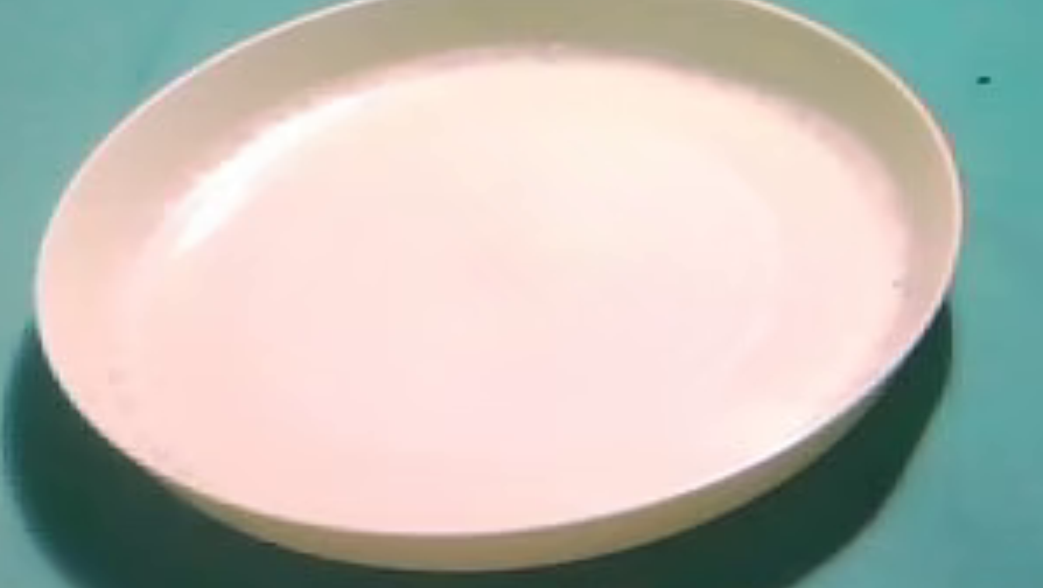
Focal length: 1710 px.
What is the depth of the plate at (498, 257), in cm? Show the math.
Real size: about 17.7 cm
Edges: (36, 271), (953, 271)
Size in the image = 953 - 36 = 917 px
Depth = focal length * real size / size in the image = 1710 * 17.7 / 917 = 33.0 cm
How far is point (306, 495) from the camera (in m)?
0.307
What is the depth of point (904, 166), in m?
0.367
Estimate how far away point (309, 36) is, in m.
0.409
